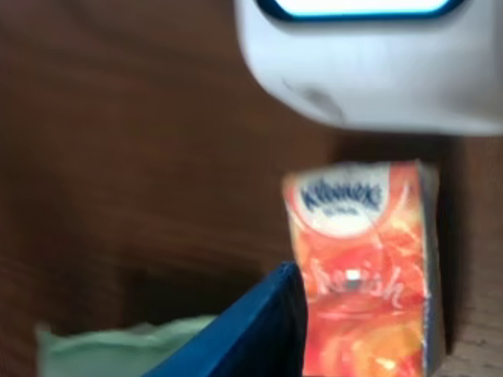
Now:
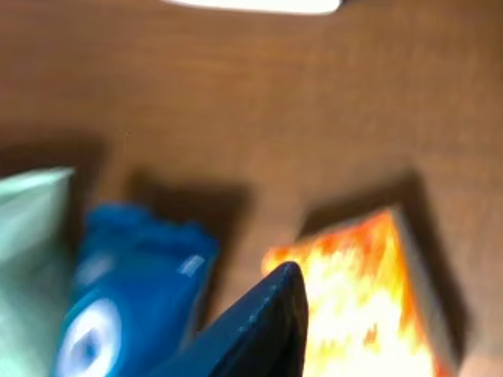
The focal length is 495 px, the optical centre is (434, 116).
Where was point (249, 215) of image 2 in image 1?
hidden
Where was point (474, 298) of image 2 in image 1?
out of view
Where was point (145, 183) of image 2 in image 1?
hidden
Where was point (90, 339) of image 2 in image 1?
out of view
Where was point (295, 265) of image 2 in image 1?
on the gripper
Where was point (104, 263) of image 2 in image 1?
out of view
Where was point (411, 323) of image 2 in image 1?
out of view
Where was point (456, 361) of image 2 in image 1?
out of view
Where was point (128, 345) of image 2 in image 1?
out of view
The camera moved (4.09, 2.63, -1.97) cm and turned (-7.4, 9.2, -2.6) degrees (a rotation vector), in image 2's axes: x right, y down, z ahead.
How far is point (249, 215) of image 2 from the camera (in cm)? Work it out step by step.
Same point in image 1: hidden, so can't triangulate
Estimated depth ~ 21.7 cm
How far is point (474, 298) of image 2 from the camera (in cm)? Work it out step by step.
Same point in image 1: out of view, so can't triangulate
Estimated depth ~ 20.1 cm
